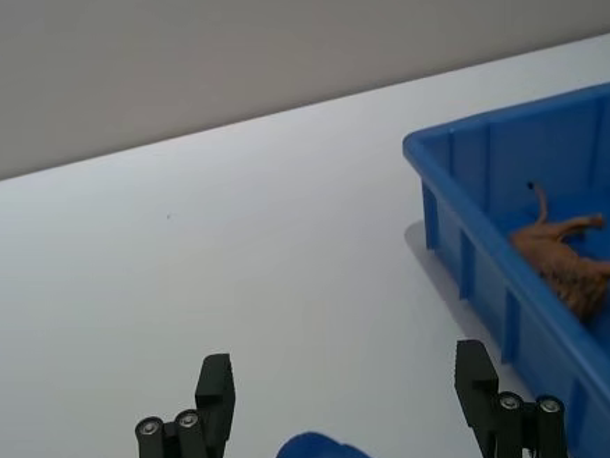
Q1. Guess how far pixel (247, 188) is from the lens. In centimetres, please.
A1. Depth: 41.7 centimetres.

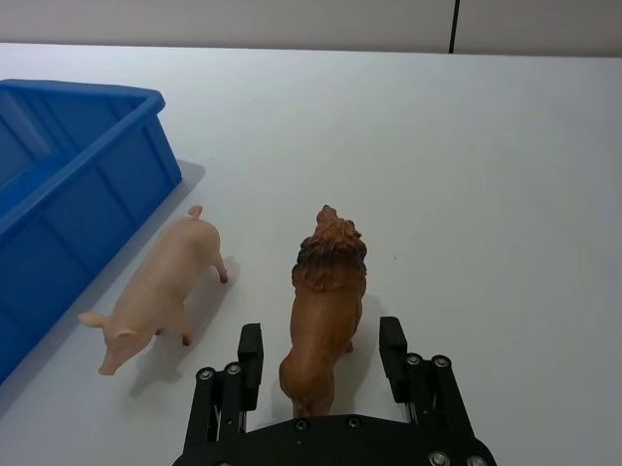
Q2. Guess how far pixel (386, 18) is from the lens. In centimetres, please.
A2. Depth: 42.0 centimetres.

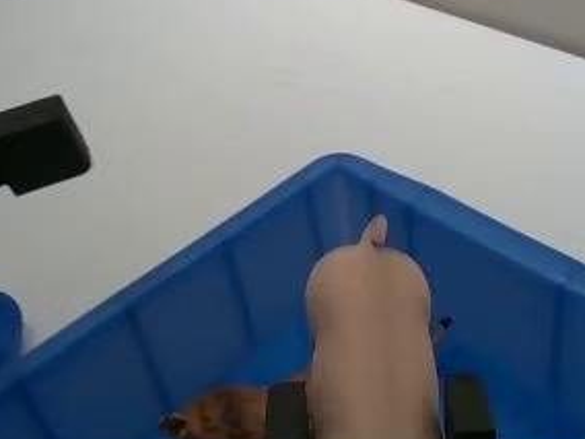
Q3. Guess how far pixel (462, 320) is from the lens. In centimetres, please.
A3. Depth: 34.3 centimetres.

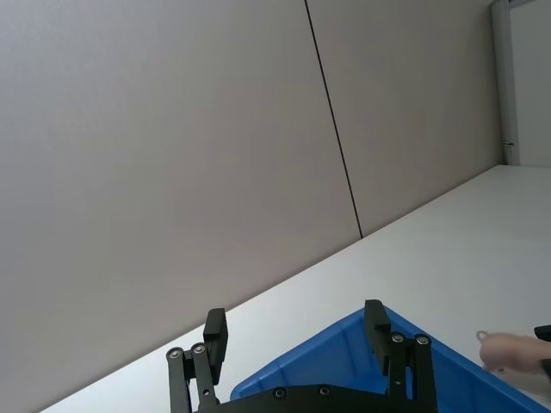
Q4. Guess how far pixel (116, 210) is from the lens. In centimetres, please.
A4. Depth: 45.8 centimetres.

